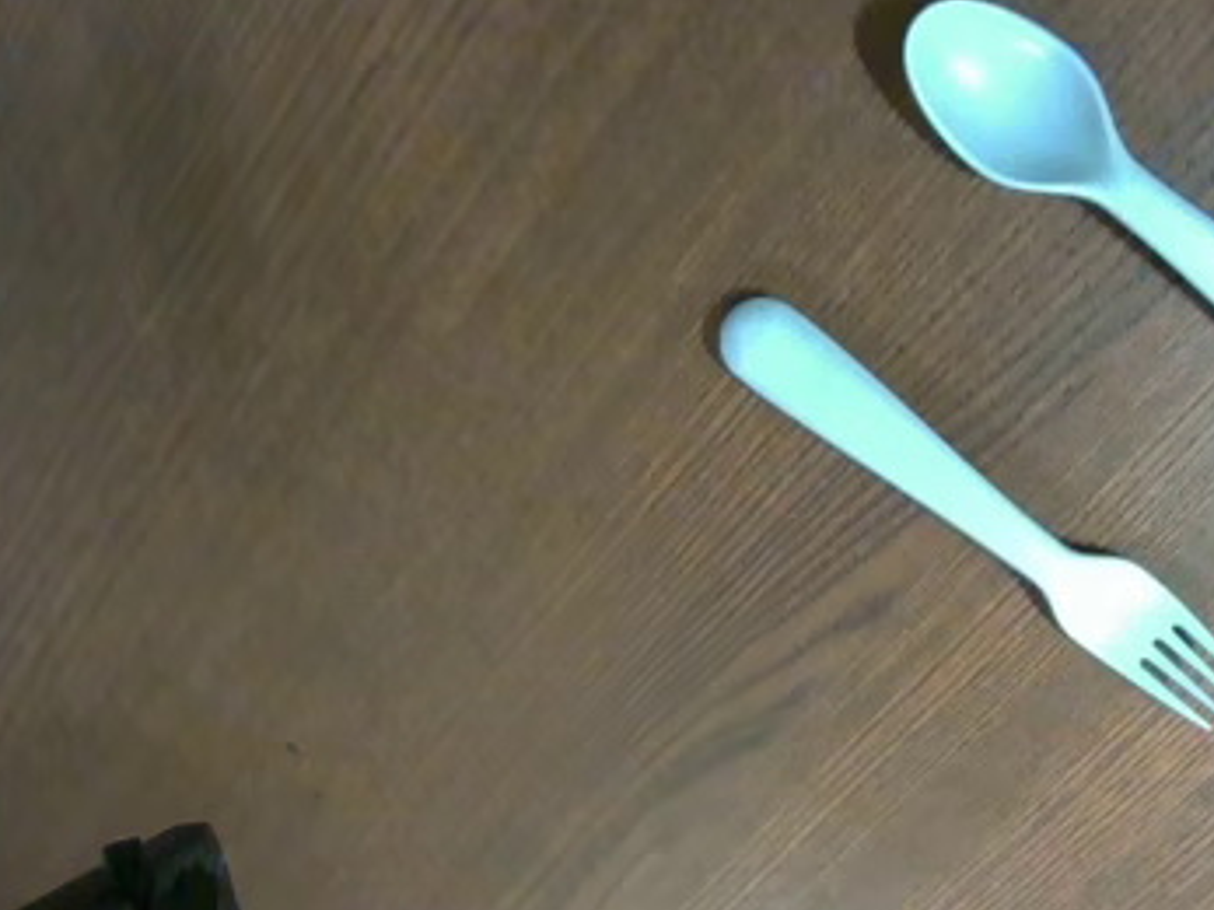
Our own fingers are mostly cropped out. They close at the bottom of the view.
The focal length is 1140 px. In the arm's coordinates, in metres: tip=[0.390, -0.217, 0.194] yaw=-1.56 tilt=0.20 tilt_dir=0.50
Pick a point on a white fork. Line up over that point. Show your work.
White fork: at (1114, 603)
Where the gripper would land: (860, 420)
Offset right in the picture ≈ 0.066 m
Offset up in the picture ≈ -0.047 m
Picture right, in the arm's axes = (cos(yaw), sin(yaw)) = (cos(-1.56), sin(-1.56)) = (0.011, -1.000)
Picture up, in the arm's axes = (-sin(yaw), cos(yaw)) = (1.000, 0.011)
Move = offset right * picture right + offset up * picture up = 0.066 * (0.011, -1.000) + (-0.047) * (1.000, 0.011) = (-0.046, -0.067) m
Goal = tip + move = (0.390, -0.217) + (-0.046, -0.067) = (0.344, -0.284) m
Length of the move = sqrt((-0.046)^2 + (-0.067)^2) = 0.081 m
Already lined up (within 0.02 m)? 0.081 >= 0.02, so no
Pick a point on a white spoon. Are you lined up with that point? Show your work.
White spoon: at (1005, 85)
Where the gripper would land: (860, 420)
Offset right in the picture ≈ 0.031 m
Offset up in the picture ≈ 0.080 m
Picture right, in the arm's axes = (cos(yaw), sin(yaw)) = (cos(-1.56), sin(-1.56)) = (0.011, -1.000)
Picture up, in the arm's axes = (-sin(yaw), cos(yaw)) = (1.000, 0.011)
Move = offset right * picture right + offset up * picture up = 0.031 * (0.011, -1.000) + 0.080 * (1.000, 0.011) = (0.080, -0.030) m
Goal = tip + move = (0.390, -0.217) + (0.080, -0.030) = (0.470, -0.247) m
Length of the move = sqrt(0.080^2 + (-0.030)^2) = 0.085 m
Lined up (within 0.02 m)? 0.085 >= 0.02, so no
